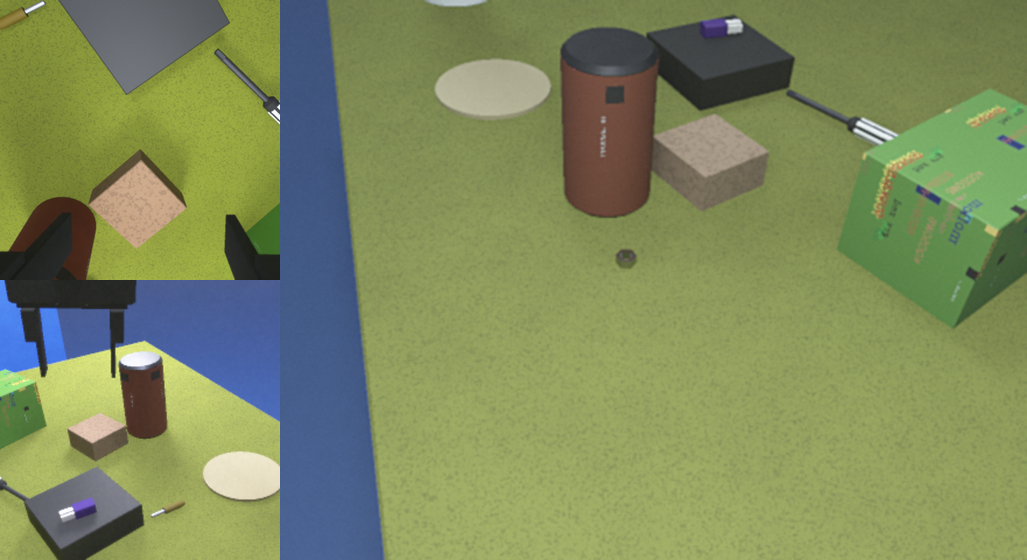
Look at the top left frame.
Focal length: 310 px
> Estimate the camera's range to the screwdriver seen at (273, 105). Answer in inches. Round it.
11 in.
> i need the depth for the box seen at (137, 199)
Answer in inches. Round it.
11 in.
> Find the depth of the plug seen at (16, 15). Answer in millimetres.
258 mm.
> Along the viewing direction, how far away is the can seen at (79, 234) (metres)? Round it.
0.27 m.
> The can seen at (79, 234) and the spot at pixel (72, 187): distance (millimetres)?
58 mm.
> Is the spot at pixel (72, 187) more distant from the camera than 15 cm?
Yes.
